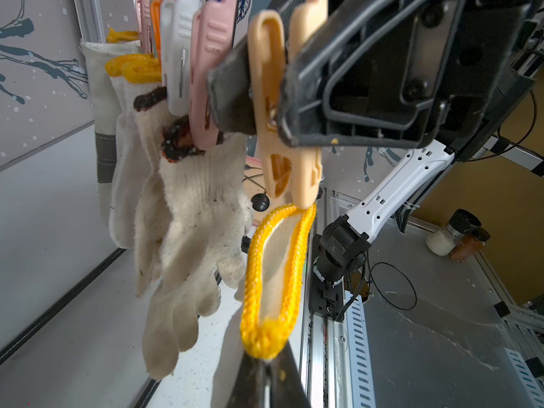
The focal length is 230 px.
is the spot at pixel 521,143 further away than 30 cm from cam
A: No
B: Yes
B
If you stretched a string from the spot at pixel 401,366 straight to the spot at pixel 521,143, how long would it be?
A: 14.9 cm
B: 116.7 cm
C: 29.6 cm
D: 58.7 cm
D
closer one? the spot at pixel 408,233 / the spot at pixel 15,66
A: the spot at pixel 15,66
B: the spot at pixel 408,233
A
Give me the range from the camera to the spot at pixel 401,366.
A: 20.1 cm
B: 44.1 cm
B
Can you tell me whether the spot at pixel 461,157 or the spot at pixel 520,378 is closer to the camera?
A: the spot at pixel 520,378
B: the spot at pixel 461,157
B
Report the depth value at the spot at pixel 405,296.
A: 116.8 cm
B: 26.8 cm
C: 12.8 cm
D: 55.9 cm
D
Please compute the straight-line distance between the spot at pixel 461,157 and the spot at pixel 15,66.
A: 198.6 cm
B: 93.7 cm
B
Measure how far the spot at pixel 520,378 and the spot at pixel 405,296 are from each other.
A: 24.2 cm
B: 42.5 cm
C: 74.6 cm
A
